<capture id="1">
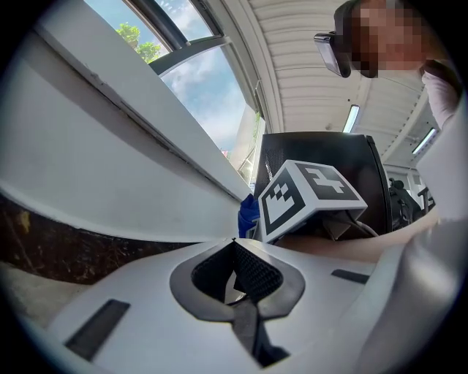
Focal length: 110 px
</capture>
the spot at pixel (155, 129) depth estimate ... 0.17 m.
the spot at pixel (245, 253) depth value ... 0.09 m.
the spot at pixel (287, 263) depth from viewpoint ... 0.06 m.
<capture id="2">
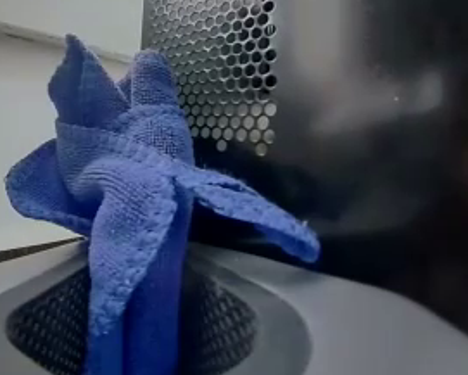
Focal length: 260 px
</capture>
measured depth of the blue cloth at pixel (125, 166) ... 0.08 m.
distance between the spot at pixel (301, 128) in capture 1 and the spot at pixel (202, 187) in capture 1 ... 3.45 m.
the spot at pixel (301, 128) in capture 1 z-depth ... 2.59 m.
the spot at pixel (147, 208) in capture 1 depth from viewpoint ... 0.18 m.
